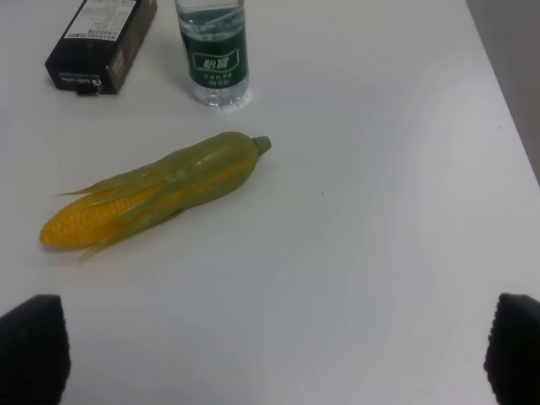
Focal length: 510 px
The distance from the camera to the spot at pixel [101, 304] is 39.0cm.
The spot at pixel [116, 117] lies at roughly 50.8cm from the camera.
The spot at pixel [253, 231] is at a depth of 42.9cm.
